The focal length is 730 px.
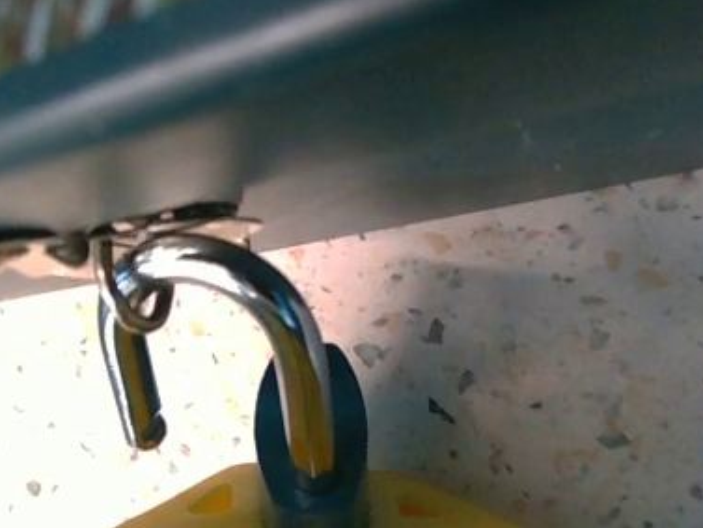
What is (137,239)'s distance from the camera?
70 millimetres

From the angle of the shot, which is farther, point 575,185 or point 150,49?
point 575,185

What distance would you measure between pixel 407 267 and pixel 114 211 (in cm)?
4.4

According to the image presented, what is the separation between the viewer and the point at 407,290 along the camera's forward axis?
97 mm

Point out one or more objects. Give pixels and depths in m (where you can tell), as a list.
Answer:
- box (495, 62)
- padlock (306, 381): 0.068 m

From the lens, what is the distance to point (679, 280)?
3.28 inches

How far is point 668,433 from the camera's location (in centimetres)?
8.4

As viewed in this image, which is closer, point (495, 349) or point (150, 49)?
point (150, 49)

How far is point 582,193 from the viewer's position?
88 mm

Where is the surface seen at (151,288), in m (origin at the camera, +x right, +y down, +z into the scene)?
(-0.020, 0.002, 0.071)

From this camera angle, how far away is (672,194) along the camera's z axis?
0.084m

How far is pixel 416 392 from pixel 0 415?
3.21 inches

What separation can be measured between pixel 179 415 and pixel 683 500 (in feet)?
0.231

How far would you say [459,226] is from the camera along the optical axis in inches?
3.70

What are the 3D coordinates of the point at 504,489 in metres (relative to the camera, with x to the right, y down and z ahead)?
(0.019, 0.028, 0.092)

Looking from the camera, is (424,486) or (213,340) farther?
(213,340)

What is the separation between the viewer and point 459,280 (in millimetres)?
94
